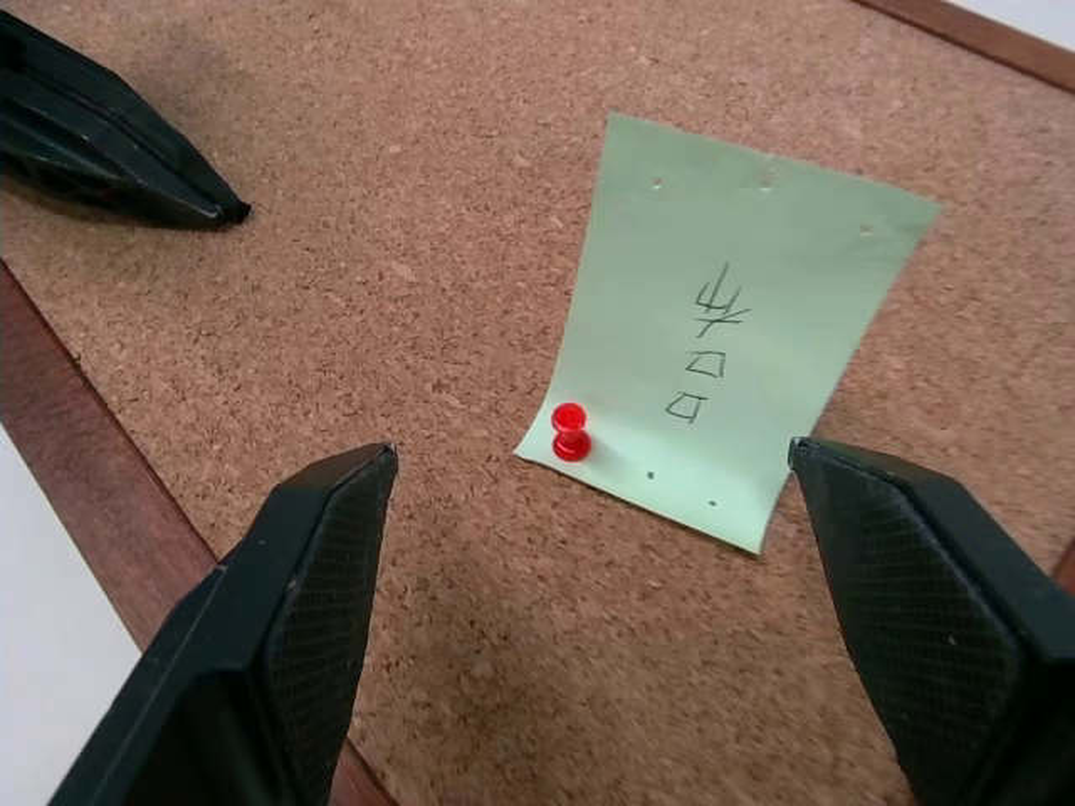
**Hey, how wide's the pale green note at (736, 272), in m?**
roughly 0.052m

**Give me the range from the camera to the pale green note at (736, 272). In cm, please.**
The camera is 11.5cm from the pale green note at (736, 272).

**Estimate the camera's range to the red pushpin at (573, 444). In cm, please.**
It's 13.3cm away.

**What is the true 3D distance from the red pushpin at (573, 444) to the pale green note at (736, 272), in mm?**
approx 45mm

